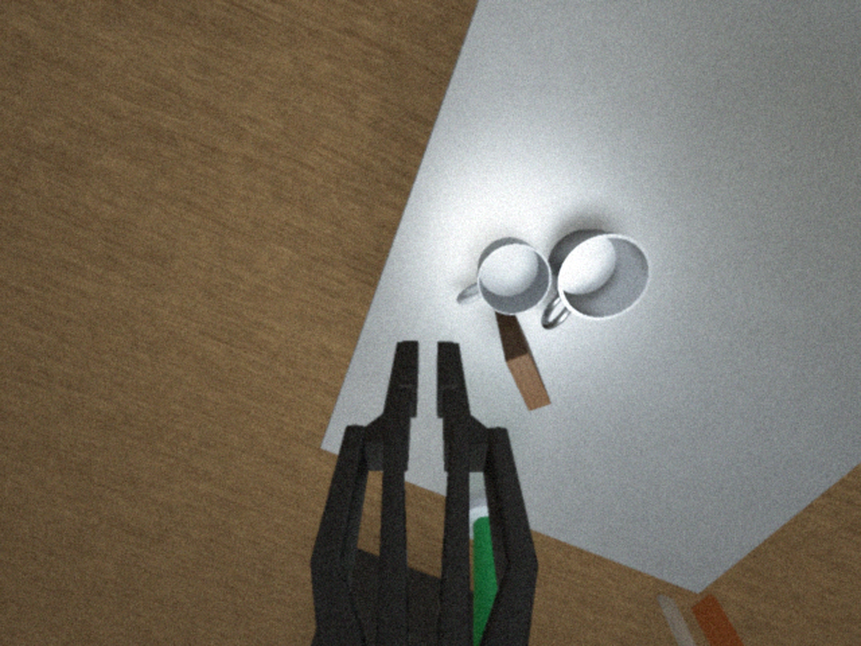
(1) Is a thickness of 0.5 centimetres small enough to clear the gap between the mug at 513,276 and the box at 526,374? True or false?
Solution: True
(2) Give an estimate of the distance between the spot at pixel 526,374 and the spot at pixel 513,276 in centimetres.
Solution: 15.4 centimetres
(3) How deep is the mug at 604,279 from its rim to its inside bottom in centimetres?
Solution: 7.4 centimetres
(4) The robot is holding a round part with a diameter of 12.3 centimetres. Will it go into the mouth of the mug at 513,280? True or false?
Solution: False
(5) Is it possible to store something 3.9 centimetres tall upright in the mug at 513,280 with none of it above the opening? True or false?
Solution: True
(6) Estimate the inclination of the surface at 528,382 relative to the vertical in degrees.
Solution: 90°
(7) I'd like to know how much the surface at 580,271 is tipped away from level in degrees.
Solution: 0°
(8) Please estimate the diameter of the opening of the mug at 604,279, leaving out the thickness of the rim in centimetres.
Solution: 8.6 centimetres
